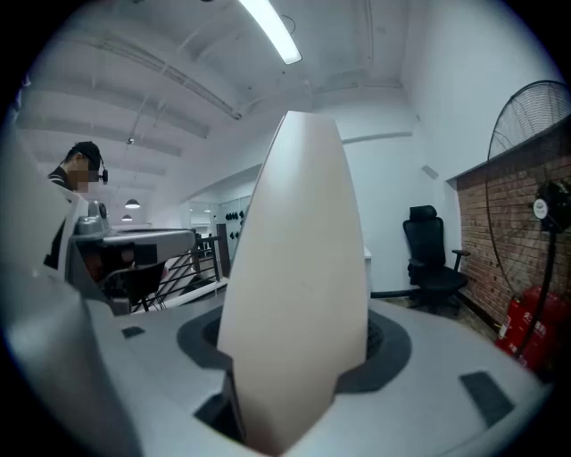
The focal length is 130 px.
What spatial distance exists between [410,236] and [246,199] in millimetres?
4872

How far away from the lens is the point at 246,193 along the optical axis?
4.79 meters

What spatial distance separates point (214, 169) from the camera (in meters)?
2.70

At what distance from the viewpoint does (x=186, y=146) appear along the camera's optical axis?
3.36m

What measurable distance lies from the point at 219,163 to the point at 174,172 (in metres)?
2.79

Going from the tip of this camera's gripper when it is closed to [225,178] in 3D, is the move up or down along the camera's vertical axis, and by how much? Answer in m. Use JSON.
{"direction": "up", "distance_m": 1.071}

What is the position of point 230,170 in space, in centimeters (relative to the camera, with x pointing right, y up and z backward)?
(-115.2, 113.0, -246.4)

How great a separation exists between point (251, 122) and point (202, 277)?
3989 millimetres

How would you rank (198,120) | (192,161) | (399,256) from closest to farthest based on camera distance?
(399,256) < (198,120) < (192,161)

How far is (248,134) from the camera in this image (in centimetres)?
227.4

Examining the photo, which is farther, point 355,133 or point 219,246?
point 219,246

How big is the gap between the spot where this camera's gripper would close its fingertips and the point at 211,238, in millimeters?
2876

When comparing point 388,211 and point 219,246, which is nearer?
point 388,211

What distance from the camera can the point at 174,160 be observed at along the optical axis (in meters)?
3.77

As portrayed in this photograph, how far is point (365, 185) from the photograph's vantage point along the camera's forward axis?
156.5 cm

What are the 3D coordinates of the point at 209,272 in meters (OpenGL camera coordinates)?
(-2.410, -1.384, -3.662)

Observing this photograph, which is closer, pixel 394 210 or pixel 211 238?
pixel 394 210

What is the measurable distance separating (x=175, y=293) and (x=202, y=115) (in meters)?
4.54

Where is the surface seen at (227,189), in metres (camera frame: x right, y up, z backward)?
(-2.515, 1.552, -5.164)

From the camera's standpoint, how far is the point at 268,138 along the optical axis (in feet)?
6.85

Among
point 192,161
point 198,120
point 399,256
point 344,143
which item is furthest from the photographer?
point 192,161

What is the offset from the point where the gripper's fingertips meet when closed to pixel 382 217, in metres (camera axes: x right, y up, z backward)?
(1.189, 0.179, -1.388)

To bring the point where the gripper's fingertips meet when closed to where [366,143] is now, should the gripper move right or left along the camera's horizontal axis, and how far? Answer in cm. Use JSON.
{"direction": "right", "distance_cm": 107.2}

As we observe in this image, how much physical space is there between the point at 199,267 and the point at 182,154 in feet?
12.19

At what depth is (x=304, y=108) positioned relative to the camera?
178.3cm

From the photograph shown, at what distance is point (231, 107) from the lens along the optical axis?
196.3cm

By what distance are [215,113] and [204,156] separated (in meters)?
1.09
